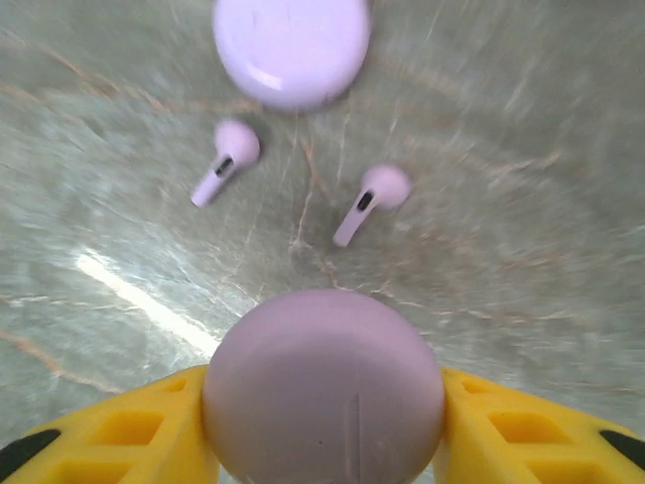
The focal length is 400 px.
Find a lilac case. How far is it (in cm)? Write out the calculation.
Position in the image: (292, 54)
Edges: (220, 54), (365, 54)
Size in pixels = 365 - 220 = 145 px
Real size ≈ 4.6 cm
Distance = focal length × real size / size in pixels = 400 × 4.6 / 145 = 12.7 cm
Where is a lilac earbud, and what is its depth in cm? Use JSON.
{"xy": [386, 189], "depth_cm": 13.2}
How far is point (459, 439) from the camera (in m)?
0.070
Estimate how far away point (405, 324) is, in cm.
8.1
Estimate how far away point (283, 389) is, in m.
0.071
